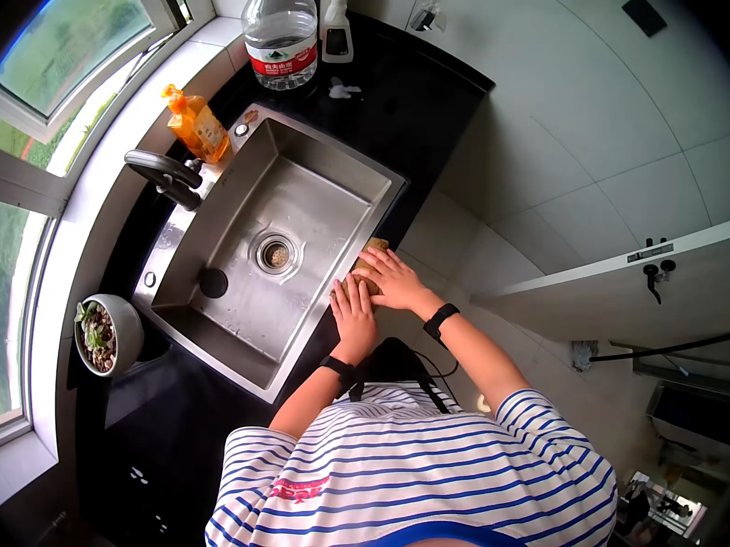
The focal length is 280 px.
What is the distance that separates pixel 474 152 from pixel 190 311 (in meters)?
1.143

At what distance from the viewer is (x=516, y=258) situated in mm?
1419

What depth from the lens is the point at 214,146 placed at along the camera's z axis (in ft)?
1.747

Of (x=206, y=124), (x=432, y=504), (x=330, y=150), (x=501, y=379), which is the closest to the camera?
(x=432, y=504)

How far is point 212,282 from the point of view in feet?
2.394

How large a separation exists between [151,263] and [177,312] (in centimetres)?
19.4

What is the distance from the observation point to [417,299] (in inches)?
20.56

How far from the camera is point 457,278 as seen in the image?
1464 mm

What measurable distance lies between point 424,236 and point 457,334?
1083 mm

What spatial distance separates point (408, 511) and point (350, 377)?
1.073 ft

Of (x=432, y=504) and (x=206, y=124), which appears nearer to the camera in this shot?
(x=432, y=504)

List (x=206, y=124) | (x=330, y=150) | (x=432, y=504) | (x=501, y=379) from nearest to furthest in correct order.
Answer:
(x=432, y=504) → (x=501, y=379) → (x=206, y=124) → (x=330, y=150)

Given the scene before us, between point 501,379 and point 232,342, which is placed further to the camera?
point 232,342

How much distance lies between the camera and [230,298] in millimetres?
753

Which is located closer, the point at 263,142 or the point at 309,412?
the point at 309,412

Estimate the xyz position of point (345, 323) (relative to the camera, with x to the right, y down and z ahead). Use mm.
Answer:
(-39, 100, 557)

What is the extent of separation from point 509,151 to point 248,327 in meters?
1.052

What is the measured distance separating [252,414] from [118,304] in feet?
1.366

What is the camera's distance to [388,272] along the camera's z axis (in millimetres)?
570

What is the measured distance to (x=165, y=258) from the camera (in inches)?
21.69

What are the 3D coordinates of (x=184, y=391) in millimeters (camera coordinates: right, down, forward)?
(-436, 275, 529)

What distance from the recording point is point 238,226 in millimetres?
768

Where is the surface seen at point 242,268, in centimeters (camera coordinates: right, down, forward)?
(-35.7, -1.9, 76.9)
